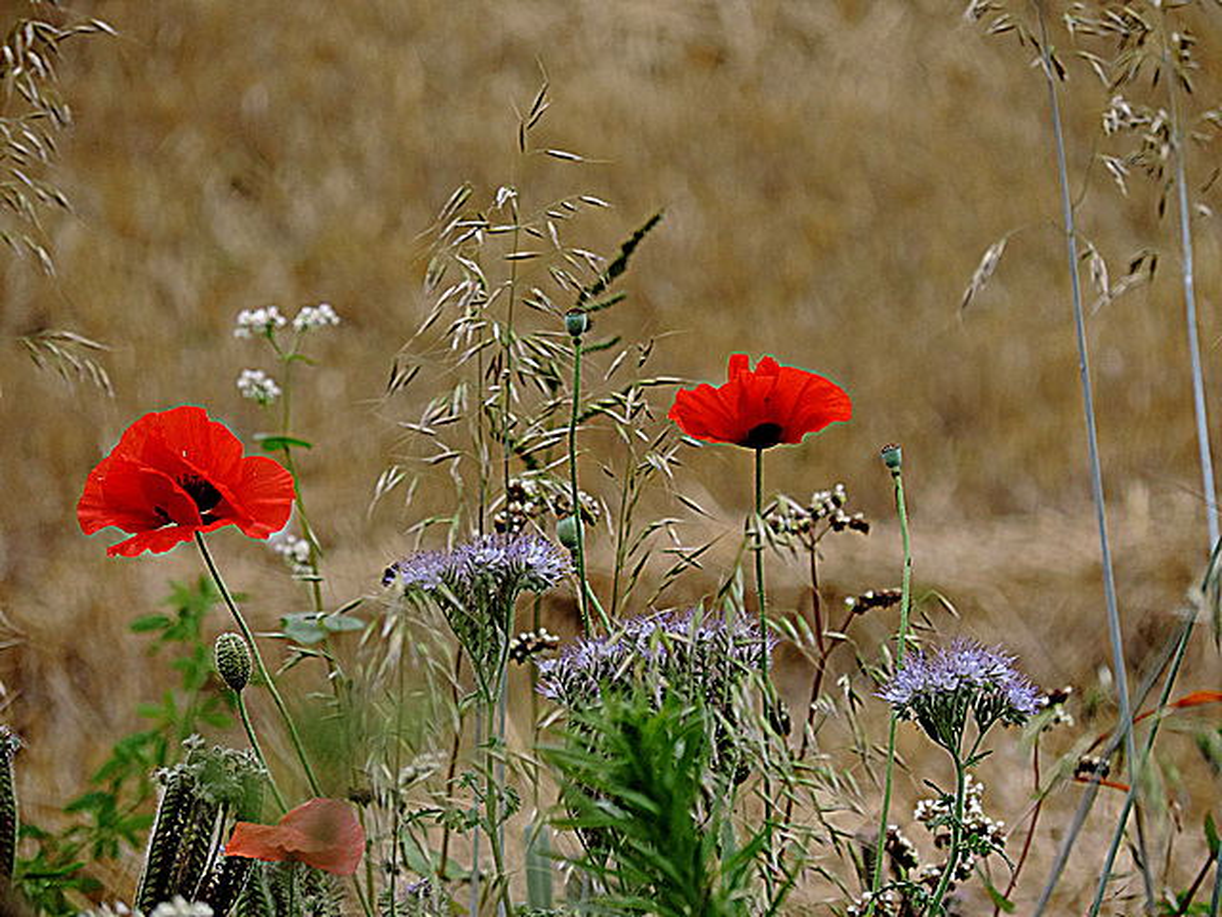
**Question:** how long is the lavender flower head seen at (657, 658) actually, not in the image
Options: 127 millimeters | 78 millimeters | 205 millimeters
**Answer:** 78 millimeters

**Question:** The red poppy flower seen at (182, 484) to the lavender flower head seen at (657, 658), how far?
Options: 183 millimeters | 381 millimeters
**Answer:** 183 millimeters

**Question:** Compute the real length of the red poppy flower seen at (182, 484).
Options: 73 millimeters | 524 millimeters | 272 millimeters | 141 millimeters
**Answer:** 73 millimeters

